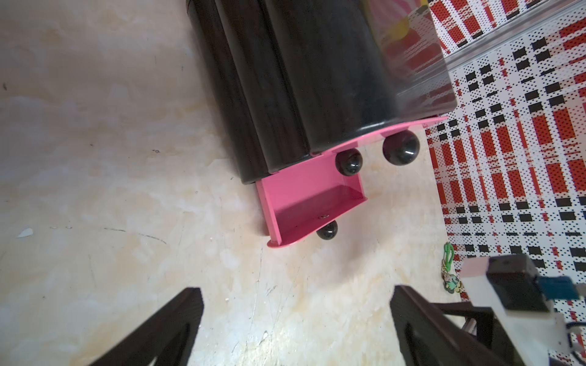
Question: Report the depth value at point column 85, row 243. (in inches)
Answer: 6.3 in.

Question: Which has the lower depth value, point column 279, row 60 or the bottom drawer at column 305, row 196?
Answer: Point column 279, row 60.

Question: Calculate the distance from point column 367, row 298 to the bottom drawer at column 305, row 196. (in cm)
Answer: 20.6 cm.

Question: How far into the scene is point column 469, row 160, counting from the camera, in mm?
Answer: 613 mm.

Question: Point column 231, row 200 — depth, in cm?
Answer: 23.4 cm.

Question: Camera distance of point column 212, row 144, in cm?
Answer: 23.2 cm.

